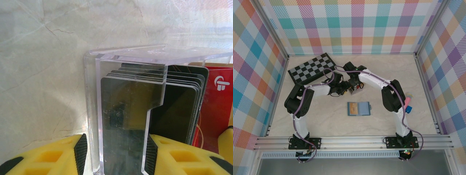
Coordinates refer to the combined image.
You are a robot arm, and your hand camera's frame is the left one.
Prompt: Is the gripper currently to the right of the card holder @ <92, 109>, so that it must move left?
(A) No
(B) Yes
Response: (B) Yes

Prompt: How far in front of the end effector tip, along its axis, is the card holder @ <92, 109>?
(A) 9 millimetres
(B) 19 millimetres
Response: (B) 19 millimetres

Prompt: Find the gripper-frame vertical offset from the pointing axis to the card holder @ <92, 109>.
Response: Up 12 millimetres

